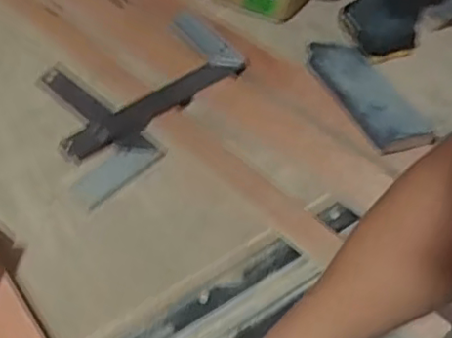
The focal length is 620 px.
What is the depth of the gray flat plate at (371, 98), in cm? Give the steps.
Opposite edges: (312, 42), (417, 147)
Real size: about 21.4 cm
Apparent size = sqrt((417 - 312)^2 + (147 - 42)^2) = 148 px
Depth = focal length * real size / apparent size = 620 * 21.4 / 148 = 89.6 cm
